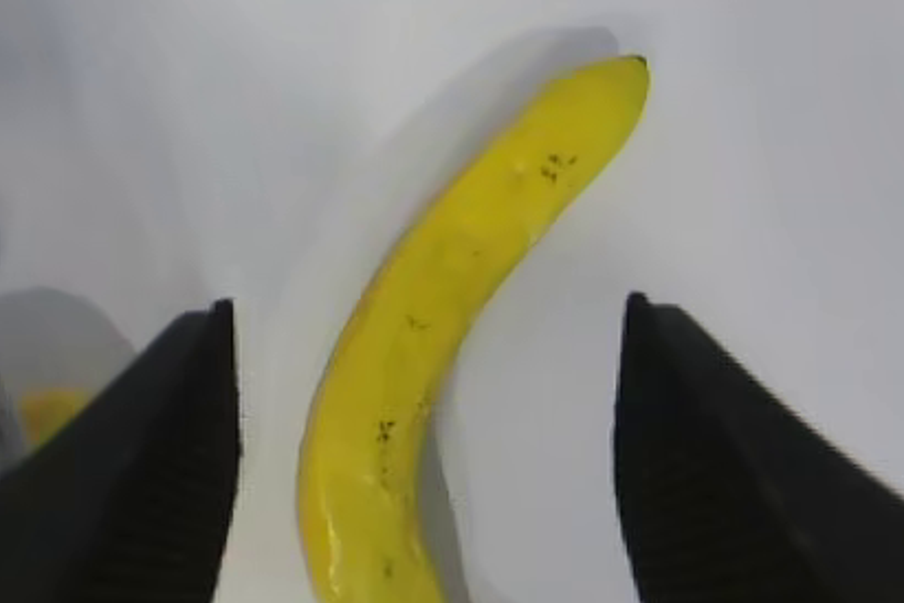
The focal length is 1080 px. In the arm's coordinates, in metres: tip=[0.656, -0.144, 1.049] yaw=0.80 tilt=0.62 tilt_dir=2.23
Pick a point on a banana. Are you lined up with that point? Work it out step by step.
Banana: at (432, 395)
Going straight down, the gripper lands at: (348, 364)
Offset right in the image ~ 0.025 m
Offset up in the image ~ -0.010 m
Image right, in the arm's axes = (cos(yaw), sin(yaw)) = (cos(0.80), sin(0.80)) = (0.697, 0.717)
Image up, in the arm's axes = (-sin(yaw), cos(yaw)) = (-0.717, 0.697)
Move = offset right * image right + offset up * image up = 0.025 * (0.697, 0.717) + (-0.010) * (-0.717, 0.697) = (0.025, 0.011) m
Target = tip + move = (0.656, -0.144) + (0.025, 0.011) = (0.681, -0.133) m
Distance to move = sqrt(0.025**2 + 0.011**2) = 0.027 m
Lined up (within 0.02 m)? 0.027 >= 0.02, so no
